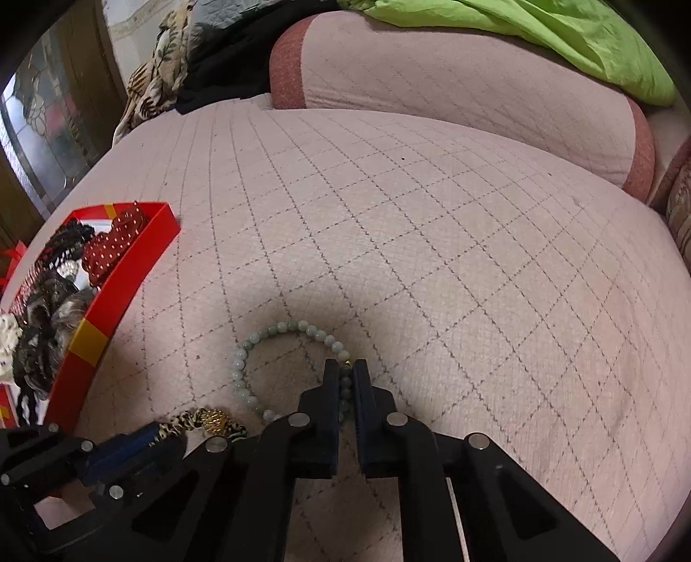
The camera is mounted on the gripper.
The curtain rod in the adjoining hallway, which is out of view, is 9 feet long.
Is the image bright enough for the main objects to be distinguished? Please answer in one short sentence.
Yes, the lighting is sufficient to distinguish the main objects.
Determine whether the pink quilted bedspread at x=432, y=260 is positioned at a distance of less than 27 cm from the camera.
yes
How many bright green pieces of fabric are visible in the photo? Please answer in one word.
One
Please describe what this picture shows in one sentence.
A black gripper is positioned at a pale beaded bracelet on a pink quilted surface, with a red box of hair accessories to the left and assorted fabrics in the background.
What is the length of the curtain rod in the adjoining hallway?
9 feet
